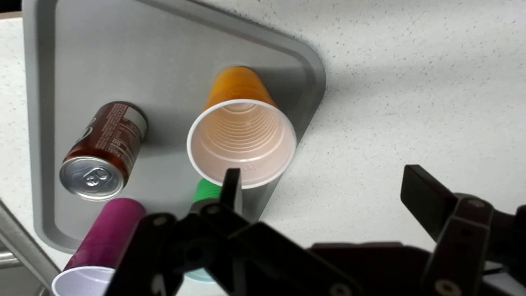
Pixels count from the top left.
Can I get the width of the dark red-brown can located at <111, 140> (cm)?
5.4 centimeters, roughly.
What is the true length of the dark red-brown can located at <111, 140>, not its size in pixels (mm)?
Approximately 112 millimeters.
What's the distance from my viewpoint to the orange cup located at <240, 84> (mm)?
The orange cup located at <240, 84> sits about 273 millimeters away.
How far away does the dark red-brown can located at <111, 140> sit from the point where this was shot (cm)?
Roughly 28.3 centimeters from the viewpoint.
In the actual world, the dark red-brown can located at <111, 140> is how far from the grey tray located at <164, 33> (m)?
About 0.120 meters, straight-line.
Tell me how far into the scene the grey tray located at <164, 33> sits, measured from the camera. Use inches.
Its depth is about 12.1 inches.
